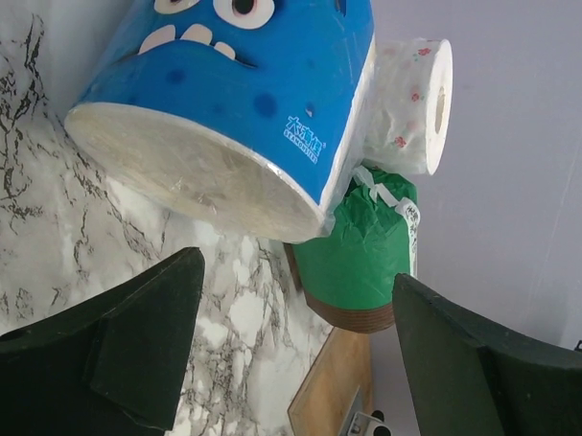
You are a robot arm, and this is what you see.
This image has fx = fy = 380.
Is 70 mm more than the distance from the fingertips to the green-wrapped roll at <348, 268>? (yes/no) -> No
